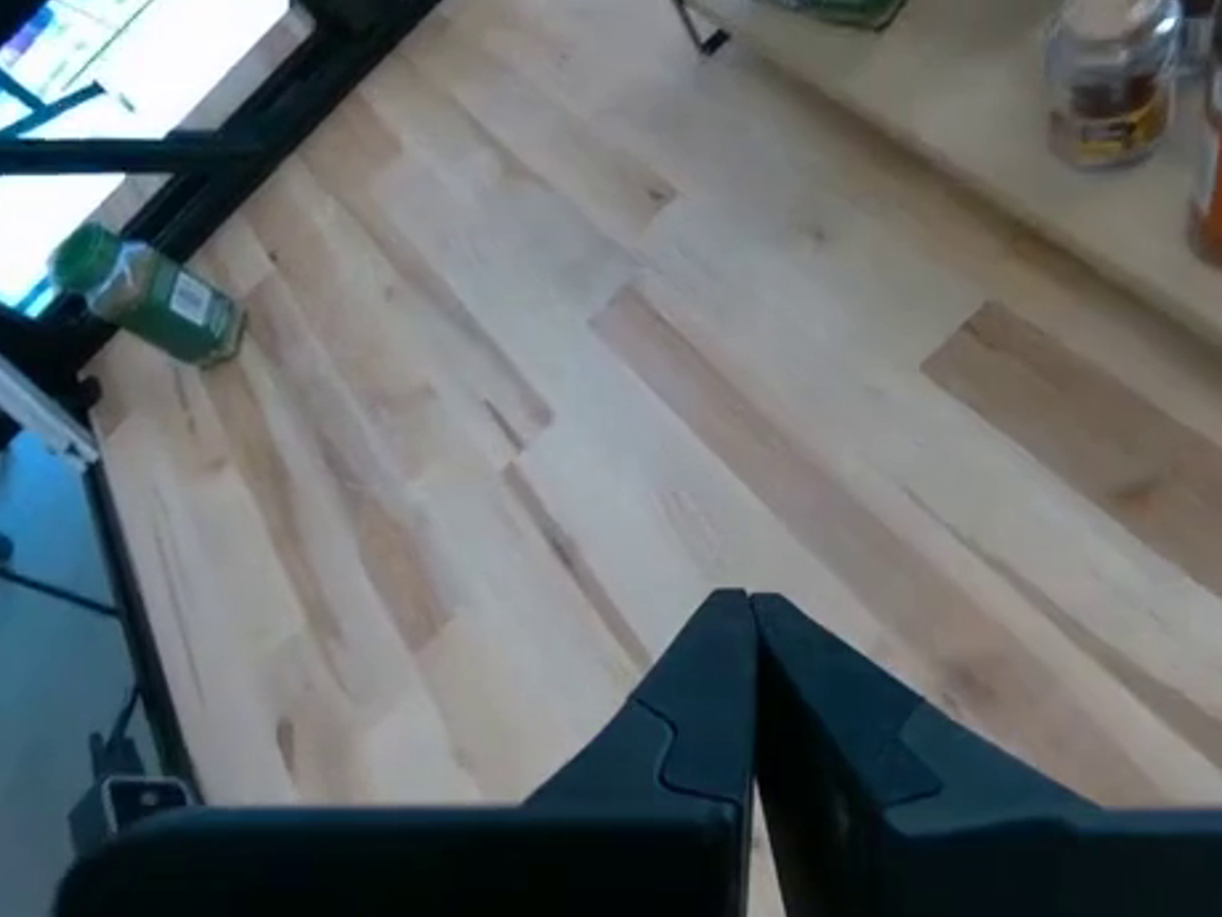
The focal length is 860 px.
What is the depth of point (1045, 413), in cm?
33.6
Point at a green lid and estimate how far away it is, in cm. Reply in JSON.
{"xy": [83, 259], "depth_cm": 51.3}
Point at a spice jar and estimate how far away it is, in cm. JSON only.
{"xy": [1111, 46], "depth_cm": 27.2}
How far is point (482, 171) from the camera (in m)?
0.55
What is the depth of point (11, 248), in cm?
67.1
